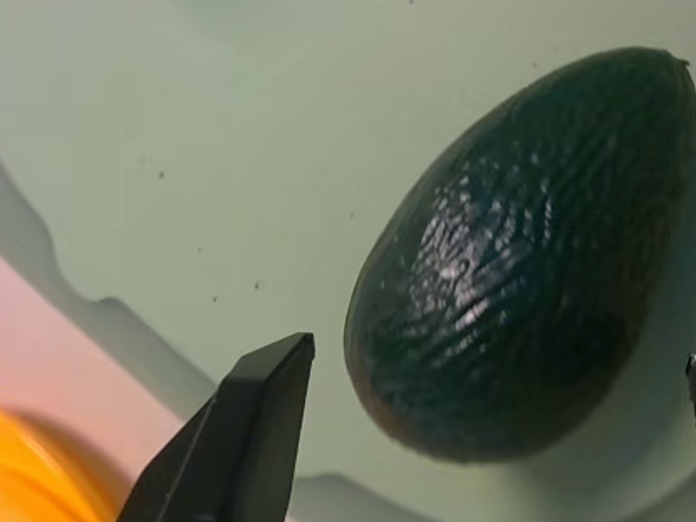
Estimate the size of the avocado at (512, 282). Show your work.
Actual size ≈ 9.4 cm
Endpoints: (411, 447), (656, 50)
Apparent size = √((656 − 411)² + (447 − 50)²) = 467 px
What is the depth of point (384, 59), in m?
0.176
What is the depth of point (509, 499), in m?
0.182
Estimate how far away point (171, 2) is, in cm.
20.6
